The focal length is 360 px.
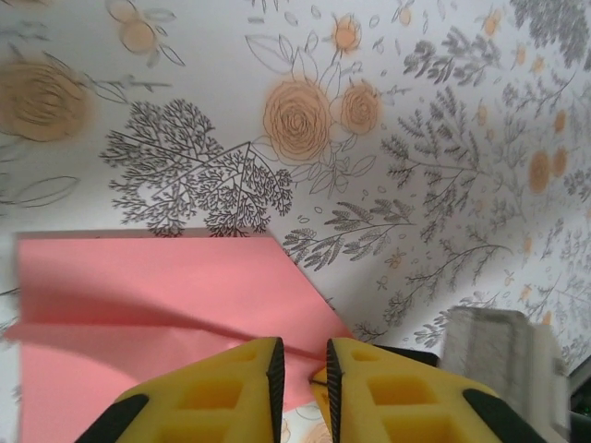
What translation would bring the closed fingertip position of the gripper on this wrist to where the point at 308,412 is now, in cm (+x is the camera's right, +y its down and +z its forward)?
(0.4, 7.7, 11.5)

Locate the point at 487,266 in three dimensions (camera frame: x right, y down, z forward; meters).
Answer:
(0.156, 0.036, 0.295)

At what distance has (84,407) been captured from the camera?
14.3cm

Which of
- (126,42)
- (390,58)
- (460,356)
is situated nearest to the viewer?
(460,356)

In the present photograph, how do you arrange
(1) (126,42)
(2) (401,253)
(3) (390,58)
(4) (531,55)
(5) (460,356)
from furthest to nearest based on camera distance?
(4) (531,55) → (2) (401,253) → (3) (390,58) → (1) (126,42) → (5) (460,356)

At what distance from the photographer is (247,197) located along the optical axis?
6.68 inches

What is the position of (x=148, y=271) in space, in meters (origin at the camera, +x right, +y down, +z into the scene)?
(-0.062, 0.020, 0.147)

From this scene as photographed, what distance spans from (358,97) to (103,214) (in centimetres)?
14.0

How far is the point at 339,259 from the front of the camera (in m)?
0.206

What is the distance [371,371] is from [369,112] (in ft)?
0.539

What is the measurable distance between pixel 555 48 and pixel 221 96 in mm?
314

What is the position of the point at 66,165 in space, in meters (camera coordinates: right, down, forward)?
(-0.084, -0.020, 0.129)

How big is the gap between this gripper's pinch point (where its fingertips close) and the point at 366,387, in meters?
0.030

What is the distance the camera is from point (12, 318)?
0.414 feet

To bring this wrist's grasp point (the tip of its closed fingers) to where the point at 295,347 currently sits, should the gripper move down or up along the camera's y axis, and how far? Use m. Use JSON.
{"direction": "down", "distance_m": 0.034}

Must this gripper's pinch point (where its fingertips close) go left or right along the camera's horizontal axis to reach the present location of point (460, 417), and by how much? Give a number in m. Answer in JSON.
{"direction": "right", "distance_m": 0.023}

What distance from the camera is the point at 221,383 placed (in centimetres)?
7.0

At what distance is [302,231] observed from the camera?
0.622ft

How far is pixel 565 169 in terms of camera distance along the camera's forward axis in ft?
1.156

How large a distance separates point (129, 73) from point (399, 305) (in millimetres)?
202

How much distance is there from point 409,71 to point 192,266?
6.68 inches

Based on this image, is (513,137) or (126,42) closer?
(126,42)

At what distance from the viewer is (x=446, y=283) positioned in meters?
0.266

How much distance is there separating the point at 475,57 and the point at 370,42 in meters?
0.100

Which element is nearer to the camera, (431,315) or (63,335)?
(63,335)

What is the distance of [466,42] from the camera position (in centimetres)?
24.3

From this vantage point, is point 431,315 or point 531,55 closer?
point 431,315
